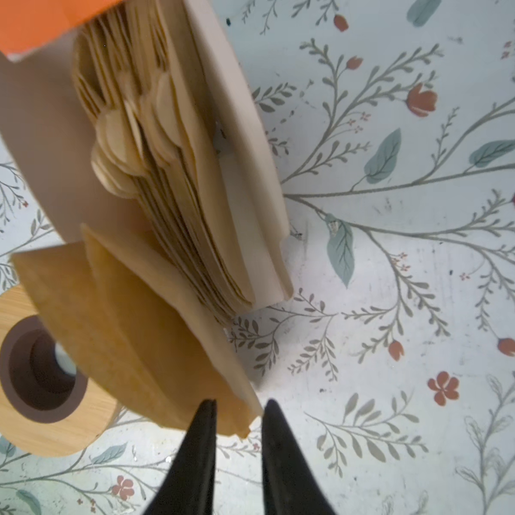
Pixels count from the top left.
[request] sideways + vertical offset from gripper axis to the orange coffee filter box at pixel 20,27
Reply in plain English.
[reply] Move 5.5 centimetres to the left and 10.2 centimetres up.
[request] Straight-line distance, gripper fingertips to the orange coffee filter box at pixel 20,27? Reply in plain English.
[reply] Around 12.0 centimetres, I'd say.
